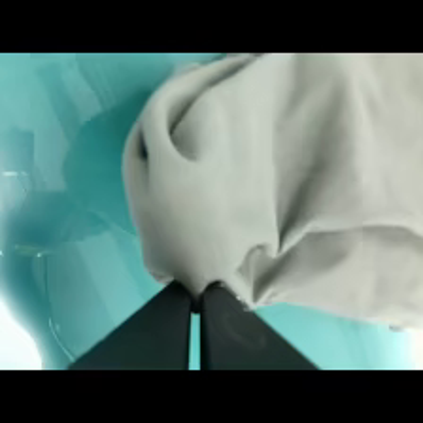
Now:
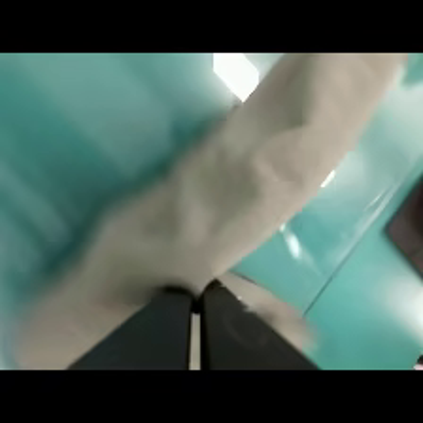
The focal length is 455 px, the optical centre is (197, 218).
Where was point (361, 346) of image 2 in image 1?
out of view
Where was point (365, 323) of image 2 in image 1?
out of view
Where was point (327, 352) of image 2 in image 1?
out of view
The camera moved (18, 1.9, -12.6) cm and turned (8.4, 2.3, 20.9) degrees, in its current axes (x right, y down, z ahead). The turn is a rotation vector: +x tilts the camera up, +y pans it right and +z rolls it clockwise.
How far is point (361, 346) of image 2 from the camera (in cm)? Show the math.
In image 1: out of view, so can't triangulate
Estimated depth ≈ 59.4 cm
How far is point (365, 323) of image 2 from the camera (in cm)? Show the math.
In image 1: out of view, so can't triangulate
Estimated depth ≈ 60.4 cm
